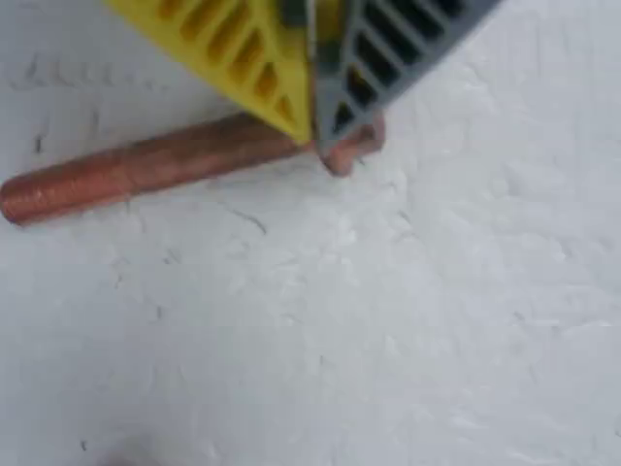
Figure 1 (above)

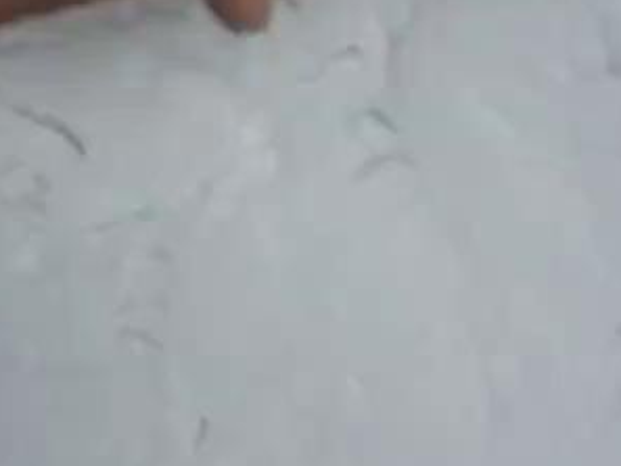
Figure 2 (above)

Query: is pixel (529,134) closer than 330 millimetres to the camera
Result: yep
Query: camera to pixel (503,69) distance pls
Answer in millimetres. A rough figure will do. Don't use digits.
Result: one hundred thirty millimetres
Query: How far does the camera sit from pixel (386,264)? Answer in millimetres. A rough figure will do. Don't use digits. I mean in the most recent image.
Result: one hundred thirty-five millimetres
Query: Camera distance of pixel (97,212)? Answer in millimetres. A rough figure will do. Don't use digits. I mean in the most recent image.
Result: one hundred thirty-three millimetres
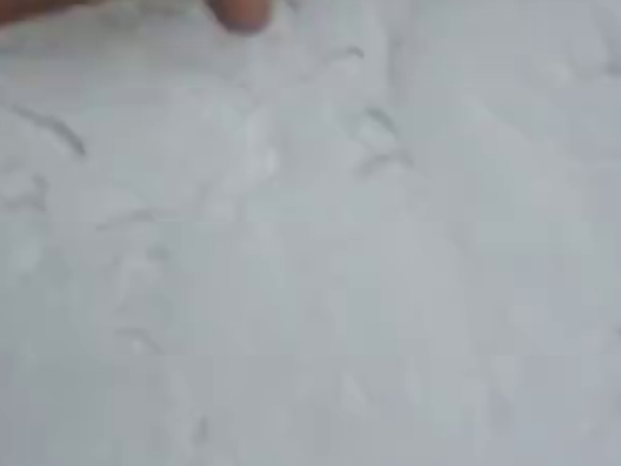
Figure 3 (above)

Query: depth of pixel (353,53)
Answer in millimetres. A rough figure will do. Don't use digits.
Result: one hundred twenty-six millimetres
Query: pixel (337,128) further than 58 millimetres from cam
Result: yep
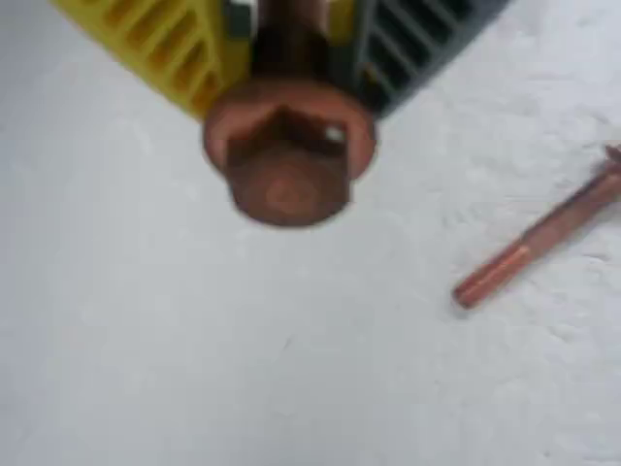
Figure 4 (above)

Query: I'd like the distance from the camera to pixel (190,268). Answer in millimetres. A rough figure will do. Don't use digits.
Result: three hundred twenty-seven millimetres
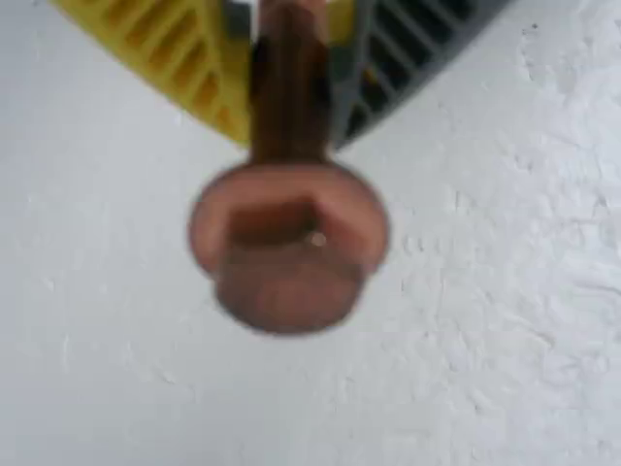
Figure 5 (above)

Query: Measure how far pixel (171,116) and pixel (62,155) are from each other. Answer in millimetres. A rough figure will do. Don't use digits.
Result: seventy-five millimetres
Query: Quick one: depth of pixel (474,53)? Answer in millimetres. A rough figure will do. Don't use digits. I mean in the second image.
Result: one hundred thirty millimetres
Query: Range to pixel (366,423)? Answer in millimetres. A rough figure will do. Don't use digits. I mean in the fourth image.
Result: two hundred eighty-eight millimetres
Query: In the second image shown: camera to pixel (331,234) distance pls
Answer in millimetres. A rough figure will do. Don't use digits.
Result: one hundred thirty-four millimetres
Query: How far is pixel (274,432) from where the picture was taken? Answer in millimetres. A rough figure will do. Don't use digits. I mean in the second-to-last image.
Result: two hundred ninety millimetres
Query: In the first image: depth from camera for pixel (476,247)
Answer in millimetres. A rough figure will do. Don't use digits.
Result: one hundred thirty-nine millimetres
